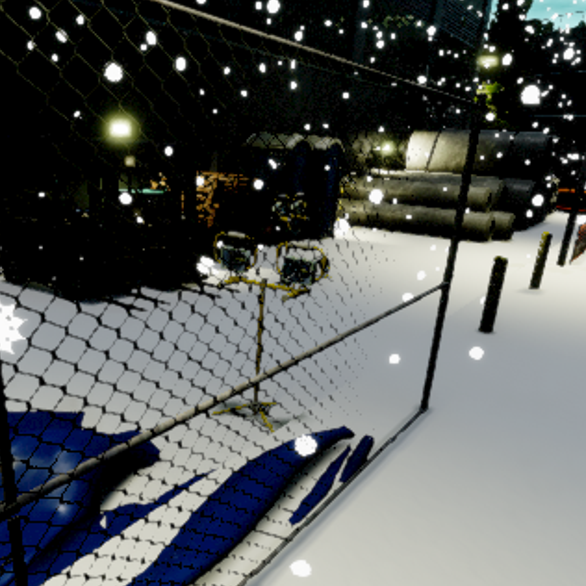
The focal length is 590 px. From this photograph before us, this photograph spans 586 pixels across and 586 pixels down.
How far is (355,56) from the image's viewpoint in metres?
23.6

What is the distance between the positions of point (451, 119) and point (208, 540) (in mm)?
35027

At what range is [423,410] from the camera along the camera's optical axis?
21.0 feet

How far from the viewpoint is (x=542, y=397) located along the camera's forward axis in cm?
713

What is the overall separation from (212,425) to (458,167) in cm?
2363

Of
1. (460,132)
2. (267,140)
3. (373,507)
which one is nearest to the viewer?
(373,507)

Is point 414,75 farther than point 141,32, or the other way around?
point 414,75

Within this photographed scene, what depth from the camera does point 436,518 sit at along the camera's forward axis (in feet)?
14.4

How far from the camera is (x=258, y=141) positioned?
1771 centimetres

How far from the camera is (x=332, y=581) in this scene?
11.8ft

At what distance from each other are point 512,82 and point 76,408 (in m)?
54.9

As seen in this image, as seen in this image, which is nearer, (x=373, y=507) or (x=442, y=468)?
(x=373, y=507)

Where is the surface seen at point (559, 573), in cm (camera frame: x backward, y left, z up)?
(-387, -180, -192)

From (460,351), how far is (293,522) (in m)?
5.14

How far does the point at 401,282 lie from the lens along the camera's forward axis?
13.9 metres

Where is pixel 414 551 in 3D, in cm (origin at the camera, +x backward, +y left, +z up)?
(-396, -85, -182)

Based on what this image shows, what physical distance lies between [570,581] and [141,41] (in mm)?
14259

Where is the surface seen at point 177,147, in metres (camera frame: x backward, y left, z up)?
(-16.41, 3.11, 3.66)

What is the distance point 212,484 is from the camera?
4567 millimetres

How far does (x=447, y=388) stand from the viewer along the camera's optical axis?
23.4 ft

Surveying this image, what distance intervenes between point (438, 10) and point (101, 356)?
27.4 meters

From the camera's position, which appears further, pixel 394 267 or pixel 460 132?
pixel 460 132

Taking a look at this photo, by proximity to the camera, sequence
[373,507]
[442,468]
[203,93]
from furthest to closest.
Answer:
[203,93], [442,468], [373,507]
